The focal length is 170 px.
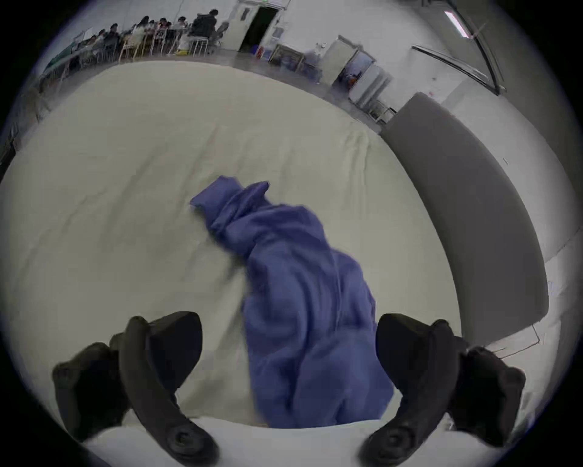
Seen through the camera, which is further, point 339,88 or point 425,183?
point 339,88

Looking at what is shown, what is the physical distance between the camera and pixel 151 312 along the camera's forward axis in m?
0.119

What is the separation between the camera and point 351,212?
1.064 ft

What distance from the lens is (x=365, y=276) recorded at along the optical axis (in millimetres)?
264

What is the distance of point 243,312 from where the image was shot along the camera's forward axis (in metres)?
0.163

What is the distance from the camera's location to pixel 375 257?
0.300 metres

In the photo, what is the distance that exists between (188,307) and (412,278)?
0.435m

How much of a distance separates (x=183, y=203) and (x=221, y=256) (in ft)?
0.279

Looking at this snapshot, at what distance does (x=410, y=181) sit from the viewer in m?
0.734

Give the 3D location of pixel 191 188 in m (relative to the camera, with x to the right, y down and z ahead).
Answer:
(-0.133, -0.060, 0.200)

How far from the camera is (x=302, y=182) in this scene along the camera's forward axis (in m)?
0.300

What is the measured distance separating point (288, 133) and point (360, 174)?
0.220 meters

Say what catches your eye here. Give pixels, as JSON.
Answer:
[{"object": "shirt", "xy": [293, 284]}]

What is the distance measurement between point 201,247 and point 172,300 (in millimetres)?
67

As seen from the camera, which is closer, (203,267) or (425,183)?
(203,267)

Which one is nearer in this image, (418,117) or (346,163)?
(346,163)

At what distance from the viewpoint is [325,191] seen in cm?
31.8

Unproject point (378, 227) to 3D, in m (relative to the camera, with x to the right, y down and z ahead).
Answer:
(0.192, -0.014, 0.350)
